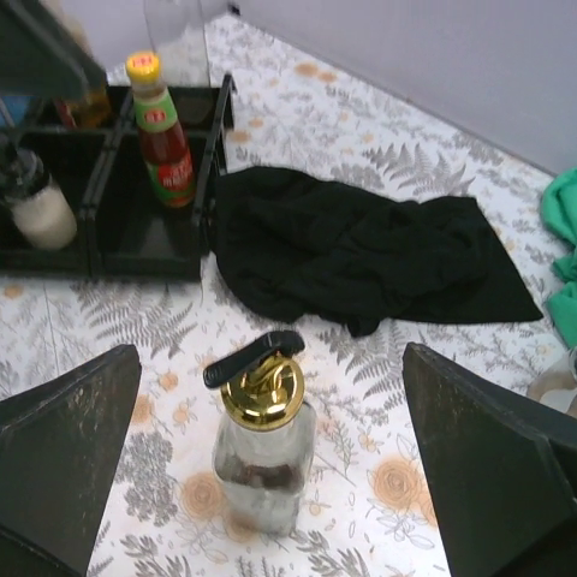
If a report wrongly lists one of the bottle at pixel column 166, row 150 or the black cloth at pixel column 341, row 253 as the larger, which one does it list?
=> the bottle
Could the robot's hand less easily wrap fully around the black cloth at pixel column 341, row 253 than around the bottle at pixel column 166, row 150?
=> yes
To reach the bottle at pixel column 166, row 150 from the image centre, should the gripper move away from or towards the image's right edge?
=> away from
